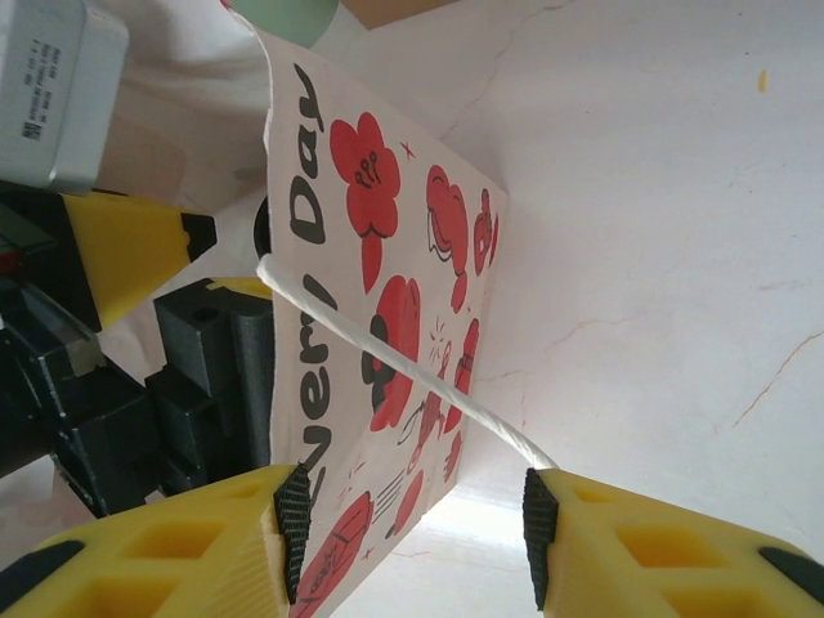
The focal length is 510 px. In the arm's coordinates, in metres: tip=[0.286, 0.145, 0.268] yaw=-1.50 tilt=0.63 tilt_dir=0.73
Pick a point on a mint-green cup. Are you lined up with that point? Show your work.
Mint-green cup: at (299, 22)
Going straight down, the gripper lands at: (574, 368)
Gap right in the picture ≈ -0.200 m
Gap up in the picture ≈ 0.259 m
Picture right, in the arm's axes = (cos(yaw), sin(yaw)) = (cos(-1.50), sin(-1.50)) = (0.071, -0.997)
Picture up, in the arm's axes = (-sin(yaw), cos(yaw)) = (0.997, 0.071)
Move = gap right * picture right + gap up * picture up = -0.200 * (0.071, -0.997) + 0.259 * (0.997, 0.071) = (0.244, 0.218) m
Goal = tip + move = (0.286, 0.145) + (0.244, 0.218) = (0.530, 0.363) m
Distance to move = sqrt(0.244^2 + 0.218^2) = 0.327 m
Lined up (within 0.02 m)? 0.327 >= 0.02, so no
